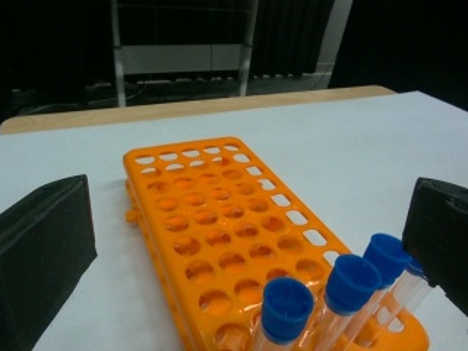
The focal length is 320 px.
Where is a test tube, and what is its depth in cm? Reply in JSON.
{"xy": [354, 281], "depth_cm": 11.3}
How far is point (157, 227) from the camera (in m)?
0.22
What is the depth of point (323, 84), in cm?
268.7
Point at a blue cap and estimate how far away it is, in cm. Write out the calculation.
Pixel: (287, 296)
Endpoints: (262, 310), (310, 310)
Apparent size = 310 − 262 = 48 px
Real size ≈ 1.5 cm
Distance = focal length × real size ÷ apparent size = 320 × 1.5 ÷ 48 = 10.0 cm
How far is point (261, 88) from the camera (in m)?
2.47
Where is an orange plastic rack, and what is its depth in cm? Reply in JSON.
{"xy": [234, 234], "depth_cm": 22.6}
